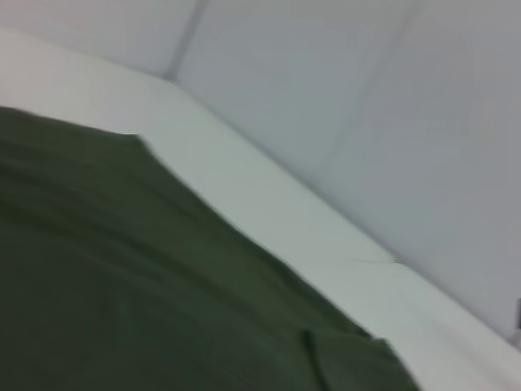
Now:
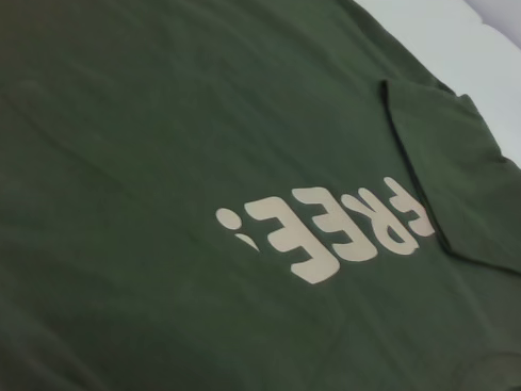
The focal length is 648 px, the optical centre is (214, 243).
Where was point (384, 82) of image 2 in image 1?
[307, 332]
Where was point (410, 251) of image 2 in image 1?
out of view
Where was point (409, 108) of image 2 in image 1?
[333, 355]
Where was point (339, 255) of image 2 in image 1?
out of view
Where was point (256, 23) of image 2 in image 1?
[190, 286]
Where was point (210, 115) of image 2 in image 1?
[149, 379]
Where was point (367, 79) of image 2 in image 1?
[292, 329]
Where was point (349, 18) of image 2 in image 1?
[274, 273]
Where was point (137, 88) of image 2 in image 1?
[82, 360]
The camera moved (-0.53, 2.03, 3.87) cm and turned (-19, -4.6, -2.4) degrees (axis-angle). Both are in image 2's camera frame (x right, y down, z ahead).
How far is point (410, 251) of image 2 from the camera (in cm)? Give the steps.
Same point in image 1: out of view, so can't triangulate
Depth ≈ 37.5 cm
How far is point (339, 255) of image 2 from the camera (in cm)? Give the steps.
Same point in image 1: out of view, so can't triangulate
Depth ≈ 33.9 cm
